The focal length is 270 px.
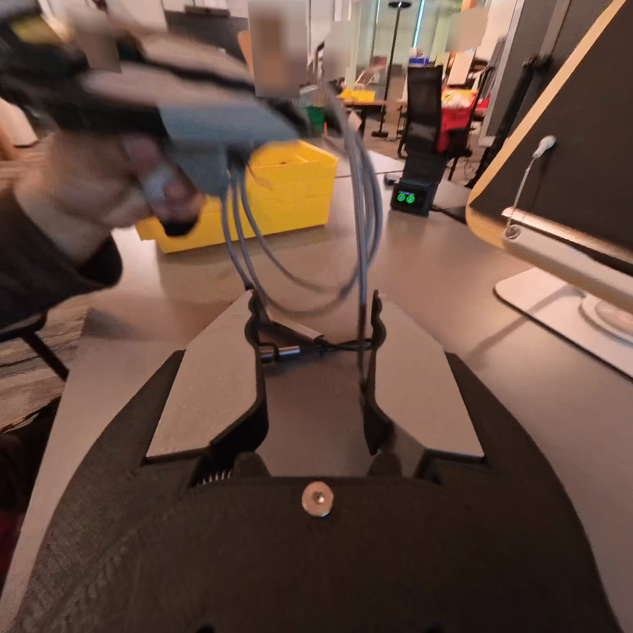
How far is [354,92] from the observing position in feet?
12.726

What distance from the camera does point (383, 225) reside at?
47.5 cm

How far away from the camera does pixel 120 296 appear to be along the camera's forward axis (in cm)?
30.7

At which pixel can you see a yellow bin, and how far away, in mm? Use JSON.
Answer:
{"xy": [284, 192], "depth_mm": 388}

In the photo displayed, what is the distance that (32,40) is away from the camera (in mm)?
133

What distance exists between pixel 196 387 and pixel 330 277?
28.6 cm

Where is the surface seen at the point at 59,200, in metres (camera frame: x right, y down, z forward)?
(-0.176, -0.079, 0.182)

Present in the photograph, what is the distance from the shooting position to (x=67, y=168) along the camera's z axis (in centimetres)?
16.6

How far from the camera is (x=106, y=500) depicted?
0.053 metres

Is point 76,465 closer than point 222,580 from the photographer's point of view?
No

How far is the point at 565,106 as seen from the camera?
24.0 centimetres

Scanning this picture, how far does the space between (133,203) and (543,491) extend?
257 mm

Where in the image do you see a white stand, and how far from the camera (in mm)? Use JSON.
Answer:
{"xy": [565, 308], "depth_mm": 306}

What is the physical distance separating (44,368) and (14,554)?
1431 millimetres

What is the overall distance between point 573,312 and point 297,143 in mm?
502

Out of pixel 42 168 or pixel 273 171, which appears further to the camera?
pixel 273 171

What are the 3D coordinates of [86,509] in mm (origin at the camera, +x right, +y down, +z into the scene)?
(-45, 37, 51)

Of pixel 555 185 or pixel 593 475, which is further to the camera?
pixel 555 185

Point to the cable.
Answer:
[366, 212]

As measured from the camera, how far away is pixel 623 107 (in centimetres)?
21.2
